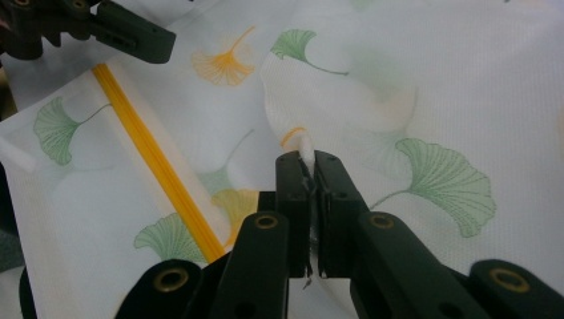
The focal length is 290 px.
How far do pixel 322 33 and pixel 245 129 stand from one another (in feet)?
0.30

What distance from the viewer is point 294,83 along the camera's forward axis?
191 mm

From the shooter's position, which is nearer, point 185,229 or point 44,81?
point 185,229

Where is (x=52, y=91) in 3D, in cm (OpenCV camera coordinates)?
(-18.9, -5.6, 23.7)

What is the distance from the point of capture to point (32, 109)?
0.718 feet

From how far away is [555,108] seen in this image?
0.15m

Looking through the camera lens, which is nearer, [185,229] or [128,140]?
[185,229]

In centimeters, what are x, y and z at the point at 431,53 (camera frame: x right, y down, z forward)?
(9.4, -6.6, 18.1)

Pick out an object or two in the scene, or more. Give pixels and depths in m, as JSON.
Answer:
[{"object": "cloth", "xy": [313, 120], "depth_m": 0.175}]

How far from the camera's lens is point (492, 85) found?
162 millimetres

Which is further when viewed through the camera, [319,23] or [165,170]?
[319,23]

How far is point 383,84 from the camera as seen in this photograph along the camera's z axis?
17.7 cm

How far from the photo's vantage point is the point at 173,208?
6.49 inches

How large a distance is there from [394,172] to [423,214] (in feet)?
0.08

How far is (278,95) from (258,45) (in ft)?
0.17

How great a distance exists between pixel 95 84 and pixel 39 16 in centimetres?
8.2

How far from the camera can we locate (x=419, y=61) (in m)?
0.18

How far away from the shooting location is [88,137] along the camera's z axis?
201 mm
